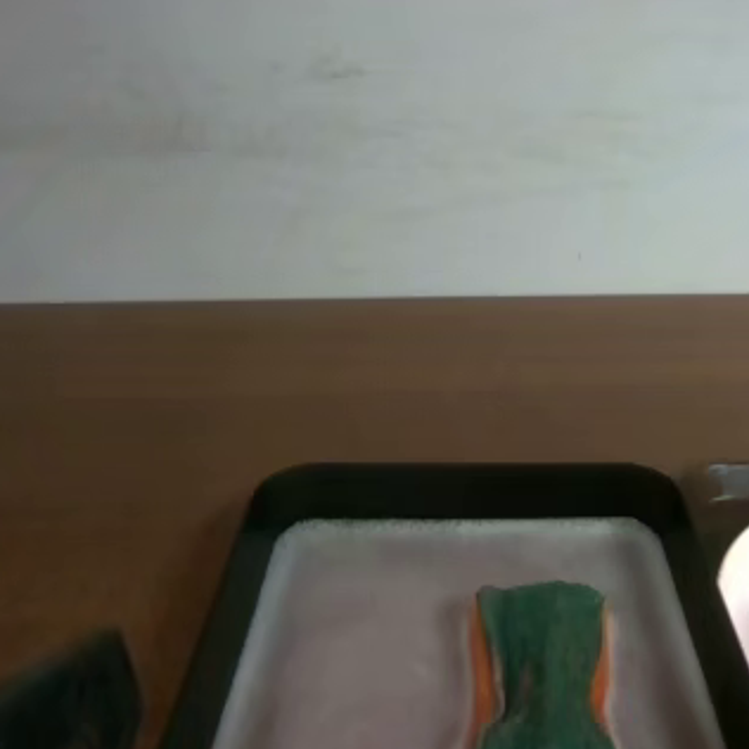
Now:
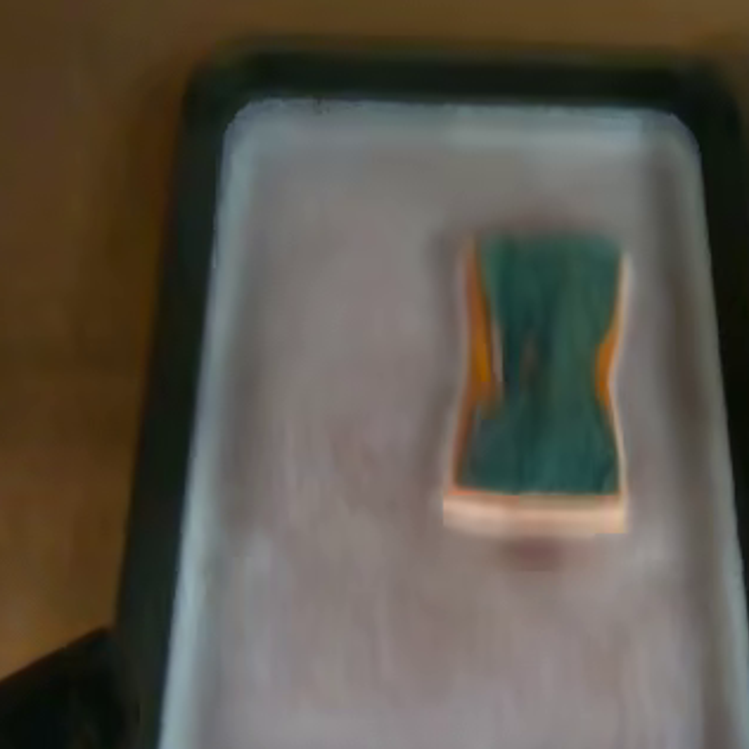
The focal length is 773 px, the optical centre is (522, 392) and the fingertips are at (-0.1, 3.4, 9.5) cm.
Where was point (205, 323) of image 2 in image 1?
[233, 680]
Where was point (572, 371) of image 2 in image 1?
[566, 689]
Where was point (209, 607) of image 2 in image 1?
out of view
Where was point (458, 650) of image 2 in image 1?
out of view
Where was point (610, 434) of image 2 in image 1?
[610, 748]
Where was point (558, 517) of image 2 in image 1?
out of view
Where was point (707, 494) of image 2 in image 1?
out of view
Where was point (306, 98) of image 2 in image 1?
[343, 518]
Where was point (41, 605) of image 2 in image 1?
out of view
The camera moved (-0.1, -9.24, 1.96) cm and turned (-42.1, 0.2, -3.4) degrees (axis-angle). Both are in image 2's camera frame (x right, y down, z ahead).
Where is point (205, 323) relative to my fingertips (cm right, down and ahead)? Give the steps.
Same point in image 1: (233, 680)
Lens distortion: small
Without the rotation = (233, 680) rotated by (42.1, -0.2, 3.4) degrees = (226, 66)
Parallax in y = 66 - 323 = -257 px
Pixels from centre = 66 - 392 = -326 px
Depth = (focal length × move down - pixels from centre × move ahead) / parallax = (773 × (-9.24) - (-326) × 1.96) / (-257) = (-7142.52 - (-638.96)) / (-257) = -6503.56 / (-257) = 25.3 cm
Right of the camera = (x - centre x) × depth / focal length = (205 - 522) × 25.3 / 773 = -10.4 cm
Down from the camera = (y - centre y) × depth / focal length = (323 - 392) × 25.3 / 773 = -2.3 cm
From the fingertips = (right, down, depth) - fingertips = (-10.4, -2.3, 25.3) - (-0.1, 3.4, 9.5) = (-10.3, -5.7, 15.8) cm
Would the fingertips close on that exact spot? no
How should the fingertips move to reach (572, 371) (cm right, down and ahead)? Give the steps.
Same point in image 1: (566, 689)
Lens distortion: small
Without the rotation = (566, 689) rotated by (42.1, -0.2, 3.4) degrees = (563, 96)
Parallax in y = 96 - 371 = -275 px
Pixels from centre = 96 - 392 = -296 px
Depth = (focal length × move down - pixels from centre × move ahead) / parallax = (773 × (-9.24) - (-296) × 1.96) / (-275) = (-7142.52 - (-580.16)) / (-275) = -6562.36 / (-275) = 23.9 cm
Right of the camera = (x - centre x) × depth / focal length = (572 - 522) × 23.9 / 773 = 1.5 cm
Down from the camera = (y - centre y) × depth / focal length = (371 - 392) × 23.9 / 773 = -0.6 cm
From the fingertips = (right, down, depth) - fingertips = (1.5, -0.6, 23.9) - (-0.1, 3.4, 9.5) = (1.6, -4.0, 14.4) cm
Would the fingertips close on that exact spot? no
